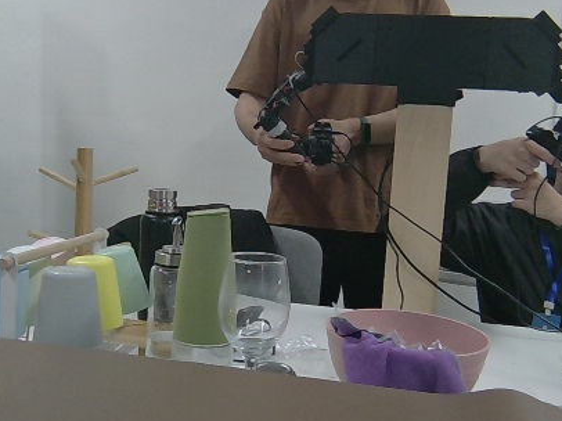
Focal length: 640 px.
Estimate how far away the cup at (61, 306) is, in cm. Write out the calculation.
Physical size ≈ 6.2 cm
Edges: (38, 306), (97, 306)
Apparent size = 97 - 38 = 59 px
Distance = focal length × physical size / apparent size = 640 × 6.2 / 59 = 67.3 cm
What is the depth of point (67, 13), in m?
2.541
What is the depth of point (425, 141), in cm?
112.3
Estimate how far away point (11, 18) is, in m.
2.570
